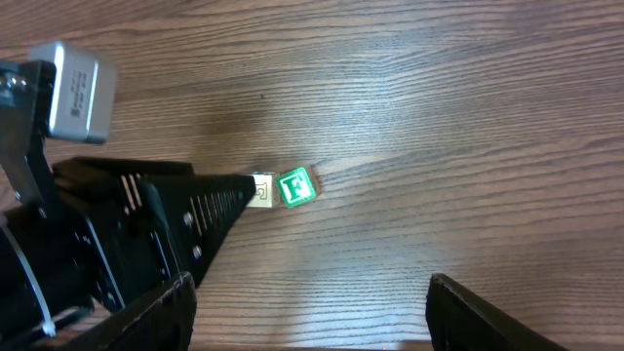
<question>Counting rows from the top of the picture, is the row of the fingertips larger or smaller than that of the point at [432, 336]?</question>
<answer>Smaller</answer>
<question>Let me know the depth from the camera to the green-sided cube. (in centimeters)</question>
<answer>28.6</answer>
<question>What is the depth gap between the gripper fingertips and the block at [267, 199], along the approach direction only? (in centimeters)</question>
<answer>18.5</answer>
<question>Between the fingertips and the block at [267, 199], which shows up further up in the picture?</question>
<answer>The block at [267, 199]</answer>
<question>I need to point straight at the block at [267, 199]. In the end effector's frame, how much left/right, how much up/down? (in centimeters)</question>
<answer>4.0 left, then 7.2 down</answer>
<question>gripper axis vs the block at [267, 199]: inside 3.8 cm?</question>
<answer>No</answer>
